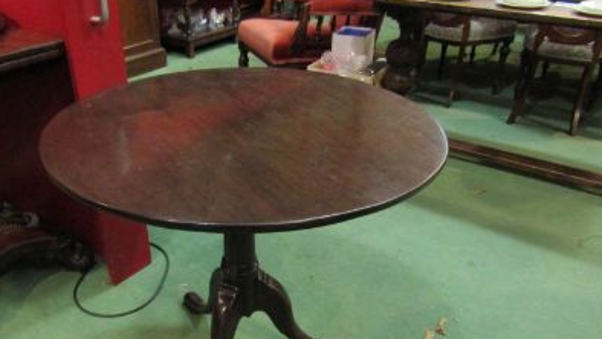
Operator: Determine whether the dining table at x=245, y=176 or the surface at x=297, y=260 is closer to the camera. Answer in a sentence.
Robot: In the comparison between the dining table at x=245, y=176 and the surface at x=297, y=260, the closer to the camera is the dining table at x=245, y=176.
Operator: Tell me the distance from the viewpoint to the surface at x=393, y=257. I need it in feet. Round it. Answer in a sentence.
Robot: Seen from the camera, the surface at x=393, y=257 lies at a depth of 7 ft.
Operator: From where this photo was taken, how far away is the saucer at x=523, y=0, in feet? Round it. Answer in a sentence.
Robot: The saucer at x=523, y=0 appears at a camera distance of 7 ft.
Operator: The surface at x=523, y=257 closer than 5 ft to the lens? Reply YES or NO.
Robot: NO
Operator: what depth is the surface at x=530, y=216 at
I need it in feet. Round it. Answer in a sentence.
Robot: Judging by eye, the surface at x=530, y=216 is 8 ft from the camera.
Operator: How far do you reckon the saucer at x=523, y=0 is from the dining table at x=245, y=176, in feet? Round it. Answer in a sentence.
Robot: The direct distance between the saucer at x=523, y=0 and the dining table at x=245, y=176 works out to 5 ft.
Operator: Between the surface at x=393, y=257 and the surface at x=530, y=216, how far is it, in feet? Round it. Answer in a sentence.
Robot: In the real scene, the surface at x=530, y=216 and the surface at x=393, y=257 are separated by 2 ft, point to point.
